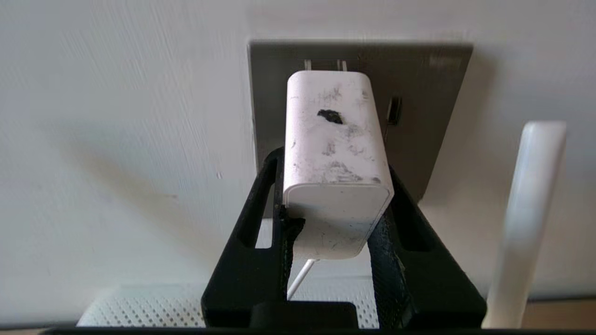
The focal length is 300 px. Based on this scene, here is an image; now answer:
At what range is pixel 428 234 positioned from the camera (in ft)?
0.27

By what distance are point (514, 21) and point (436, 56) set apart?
3.6 centimetres

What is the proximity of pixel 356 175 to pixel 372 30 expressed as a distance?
70 mm

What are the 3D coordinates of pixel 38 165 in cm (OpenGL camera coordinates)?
(-12.6, 0.3, -14.5)

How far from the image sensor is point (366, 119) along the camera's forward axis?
99mm

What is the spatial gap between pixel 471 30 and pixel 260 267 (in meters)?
0.12

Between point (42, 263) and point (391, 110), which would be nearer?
point (391, 110)

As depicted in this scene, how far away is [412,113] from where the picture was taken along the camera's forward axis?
134 mm

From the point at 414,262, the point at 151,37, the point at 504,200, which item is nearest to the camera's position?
the point at 414,262

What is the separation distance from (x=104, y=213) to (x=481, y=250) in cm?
23.1

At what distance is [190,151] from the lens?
14.6 cm

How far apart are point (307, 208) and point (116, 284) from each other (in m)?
0.17

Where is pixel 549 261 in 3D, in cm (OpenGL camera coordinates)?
(17.4, -6.3, -21.0)

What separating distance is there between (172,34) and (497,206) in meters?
0.19

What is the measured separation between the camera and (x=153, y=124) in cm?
13.8

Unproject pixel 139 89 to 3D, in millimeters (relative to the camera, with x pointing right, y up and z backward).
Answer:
(-68, 35, -129)

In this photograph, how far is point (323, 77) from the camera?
11.1 centimetres

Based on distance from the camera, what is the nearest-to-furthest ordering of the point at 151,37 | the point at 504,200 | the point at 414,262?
the point at 414,262, the point at 151,37, the point at 504,200

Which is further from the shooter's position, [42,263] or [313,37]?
[42,263]

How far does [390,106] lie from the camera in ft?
0.43

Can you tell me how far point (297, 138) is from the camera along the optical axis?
3.68 inches

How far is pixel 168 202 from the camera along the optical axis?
162mm

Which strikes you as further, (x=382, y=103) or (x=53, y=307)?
(x=53, y=307)
